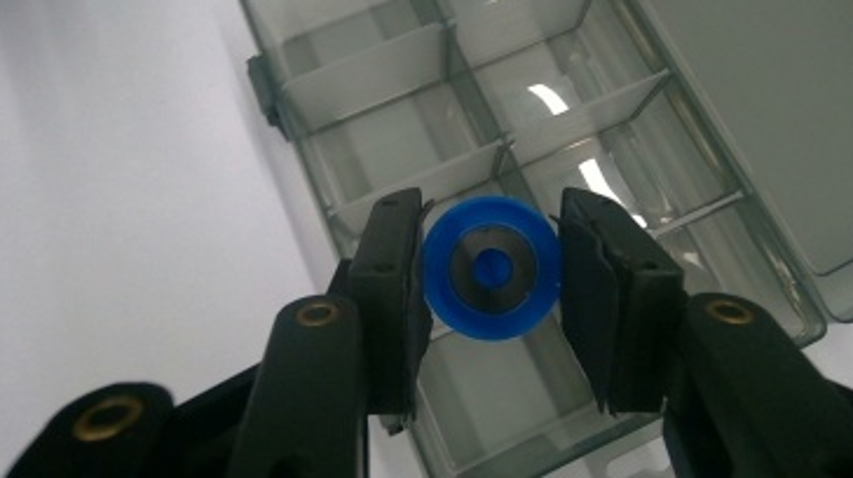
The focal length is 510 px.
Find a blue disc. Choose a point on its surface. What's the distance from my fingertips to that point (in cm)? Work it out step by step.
Where the fingertips would meet: at (487, 226), depth ≈ 11.2 cm
Blue disc: at (490, 244), depth ≈ 9.2 cm
Ahead = object depth - fingertip depth = 9.2 - 11.2 = -2.0 cm
Right of the fingertips ≈ -0.1 cm
Down from the fingertips ≈ 0.2 cm
Total distance = √(ahead² + right² + down²) = √((-2.0)² + (-0.1)² + 0.2²) = 2.0 cm
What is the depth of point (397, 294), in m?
0.063
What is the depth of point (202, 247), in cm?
20.4
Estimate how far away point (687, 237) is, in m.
0.202
